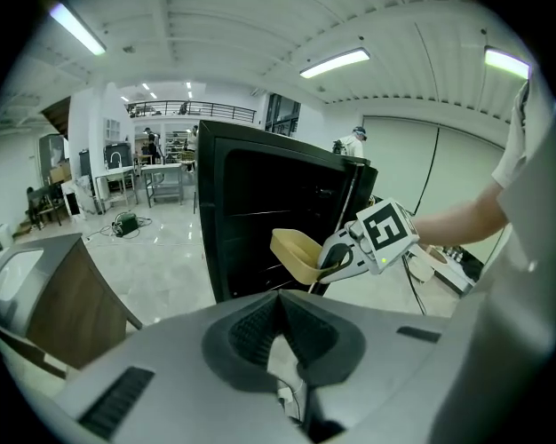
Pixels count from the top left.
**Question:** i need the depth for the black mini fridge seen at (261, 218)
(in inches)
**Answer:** 14.8

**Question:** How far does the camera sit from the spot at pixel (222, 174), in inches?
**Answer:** 6.7

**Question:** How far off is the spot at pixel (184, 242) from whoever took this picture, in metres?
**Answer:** 1.464

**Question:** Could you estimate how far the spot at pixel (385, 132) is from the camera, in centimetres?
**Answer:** 222.1

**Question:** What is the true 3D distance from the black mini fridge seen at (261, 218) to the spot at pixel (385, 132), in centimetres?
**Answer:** 367.2

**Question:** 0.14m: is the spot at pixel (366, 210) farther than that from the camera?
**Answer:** Yes

